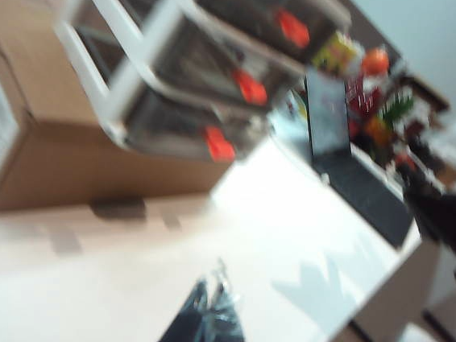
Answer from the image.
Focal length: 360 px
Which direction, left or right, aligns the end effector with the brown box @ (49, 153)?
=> left
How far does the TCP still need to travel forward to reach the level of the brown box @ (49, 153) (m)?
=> 0.144
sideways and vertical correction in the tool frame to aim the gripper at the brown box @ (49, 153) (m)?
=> left: 0.121 and down: 0.039
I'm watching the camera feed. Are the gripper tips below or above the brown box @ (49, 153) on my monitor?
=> below
